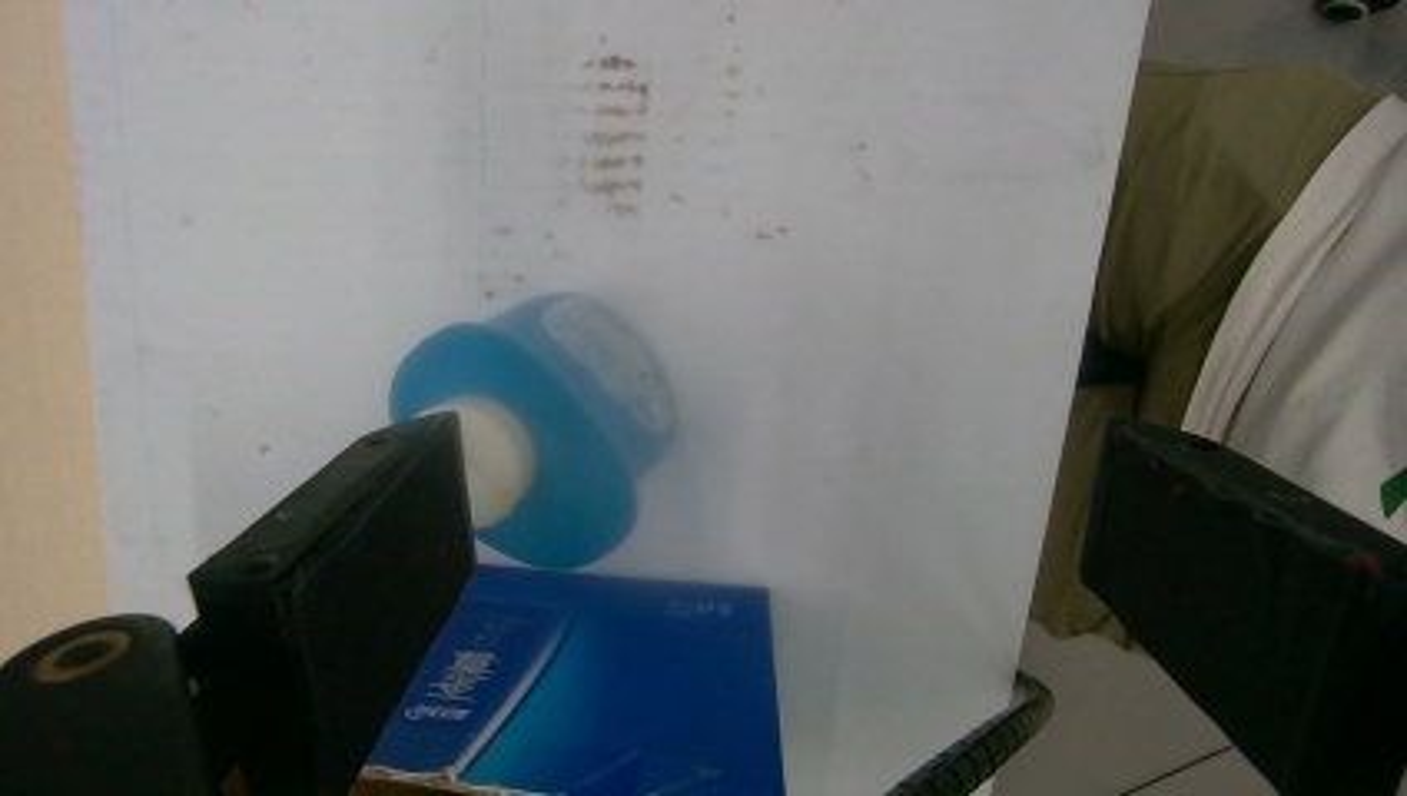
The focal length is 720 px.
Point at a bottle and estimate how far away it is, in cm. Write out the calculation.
Pixel: (549, 383)
Endpoints: (482, 327), (627, 533)
Size in pixels = sqrt((627 - 482)^2 + (533 - 327)^2) = 252 px
Physical size: about 7.7 cm
Depth = focal length * physical size / size in pixels = 720 * 7.7 / 252 = 22.0 cm
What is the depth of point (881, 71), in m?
0.33
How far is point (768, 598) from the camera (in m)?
0.37
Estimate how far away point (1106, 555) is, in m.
0.09
